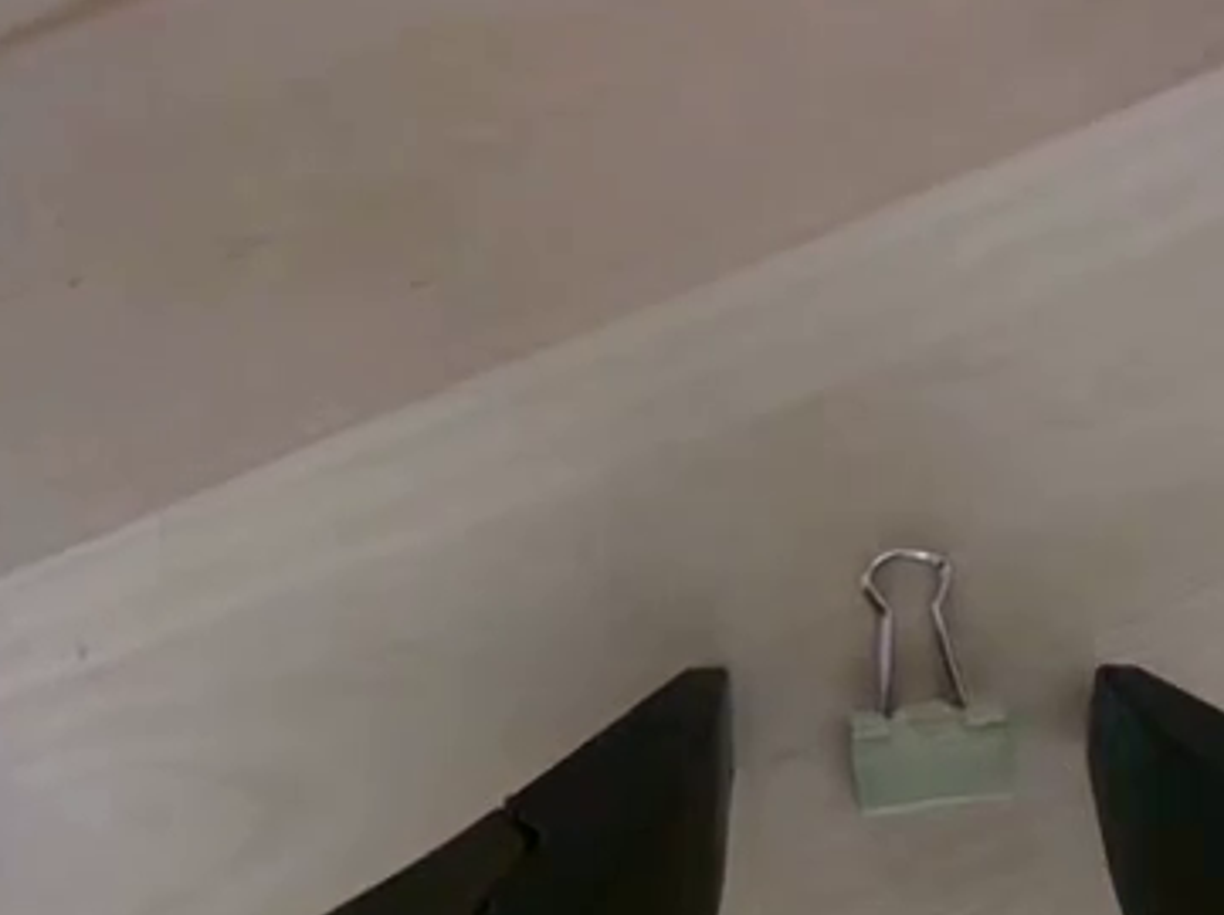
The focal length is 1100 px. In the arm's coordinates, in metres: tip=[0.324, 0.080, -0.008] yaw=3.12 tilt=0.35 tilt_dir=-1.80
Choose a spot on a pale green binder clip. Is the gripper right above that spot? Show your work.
Pale green binder clip: pixel (923, 733)
Going straight down, the gripper lands at: (875, 709)
Error right in the picture: about 0.005 m
Error up in the picture: about -0.003 m
Picture right, in the arm's axes = (cos(yaw), sin(yaw)) = (cos(3.12), sin(3.12)) = (-1.000, 0.022)
Picture up, in the arm's axes = (-sin(yaw), cos(yaw)) = (-0.022, -1.000)
Move = error right * picture right + error up * picture up = 0.005 * (-1.000, 0.022) + (-0.003) * (-0.022, -1.000) = (-0.005, 0.003) m
Target = tip + move = (0.324, 0.080) + (-0.005, 0.003) = (0.319, 0.083) m
Distance to move = sqrt((-0.005)^2 + 0.003^2) = 0.006 m
Lined up (within 0.02 m)? 0.006 < 0.02, so yes
